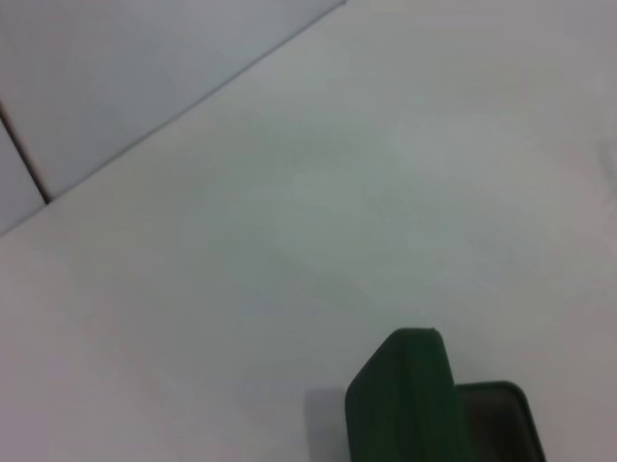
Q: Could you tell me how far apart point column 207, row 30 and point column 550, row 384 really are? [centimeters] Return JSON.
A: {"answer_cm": 27}
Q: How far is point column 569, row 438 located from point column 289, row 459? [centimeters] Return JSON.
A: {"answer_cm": 12}
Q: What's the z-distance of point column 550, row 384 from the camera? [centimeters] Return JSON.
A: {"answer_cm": 29}
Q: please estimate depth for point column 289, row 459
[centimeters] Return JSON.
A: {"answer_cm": 26}
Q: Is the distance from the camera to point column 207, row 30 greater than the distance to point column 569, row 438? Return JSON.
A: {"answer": true}
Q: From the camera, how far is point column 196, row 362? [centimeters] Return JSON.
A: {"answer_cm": 29}
